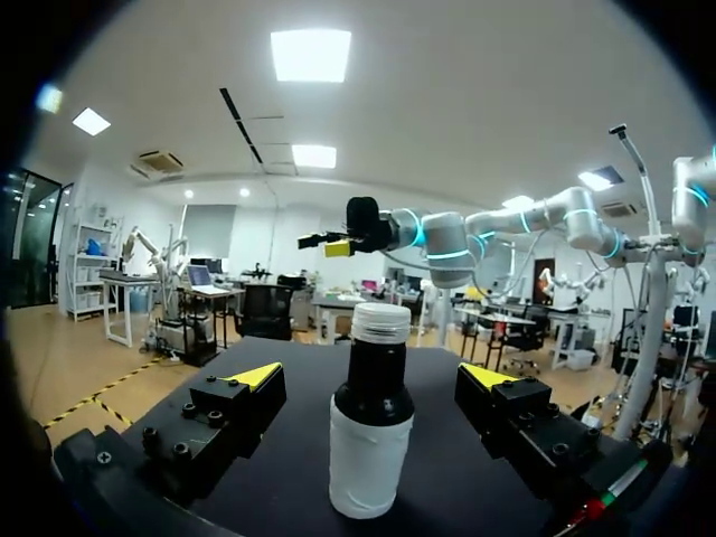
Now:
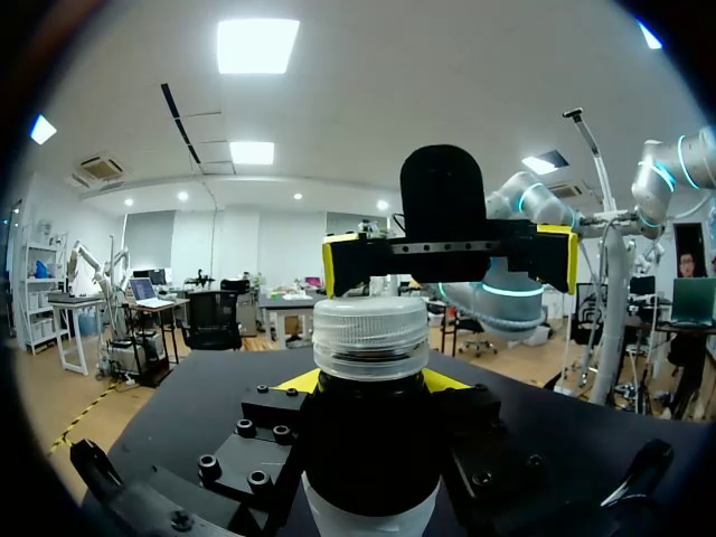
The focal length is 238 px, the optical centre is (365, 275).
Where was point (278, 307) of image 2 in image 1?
[331, 306]
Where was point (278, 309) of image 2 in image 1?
[331, 308]
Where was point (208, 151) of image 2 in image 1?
[270, 152]
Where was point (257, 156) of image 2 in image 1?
[320, 159]
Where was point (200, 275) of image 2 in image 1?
[258, 268]
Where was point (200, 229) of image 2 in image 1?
[261, 225]
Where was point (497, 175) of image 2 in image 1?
[551, 189]
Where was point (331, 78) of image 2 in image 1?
[388, 88]
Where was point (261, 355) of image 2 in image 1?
[308, 347]
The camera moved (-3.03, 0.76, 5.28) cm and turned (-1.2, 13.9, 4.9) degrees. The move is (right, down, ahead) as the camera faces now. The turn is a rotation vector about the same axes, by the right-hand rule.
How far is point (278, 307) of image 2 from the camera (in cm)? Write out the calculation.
In image 1: (331, 306)
Lens distortion: small
Corrected for the turn = (331, 306) rotated by (1.2, -13.9, -4.9) degrees = (272, 308)
Disparity in x = 272 - 278 = -6 px, too small to triangulate
Depth ≈ 176.7 cm
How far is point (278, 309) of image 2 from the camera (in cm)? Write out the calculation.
In image 1: (331, 308)
Lens distortion: small
Corrected for the turn = (331, 308) rotated by (1.2, -13.9, -4.9) degrees = (272, 310)
Disparity in x = 272 - 278 = -6 px, too small to triangulate
Depth ≈ 176.8 cm
